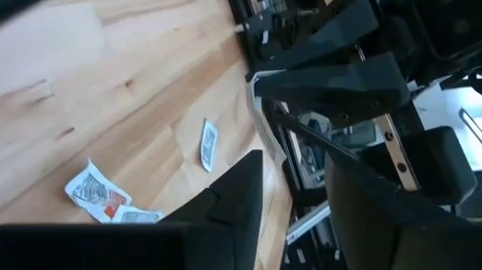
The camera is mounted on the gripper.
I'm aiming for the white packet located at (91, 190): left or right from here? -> I'd say left.
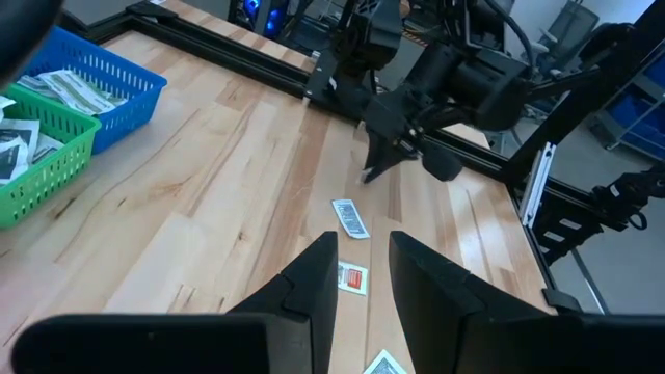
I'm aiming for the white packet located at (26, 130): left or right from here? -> I'd say left.
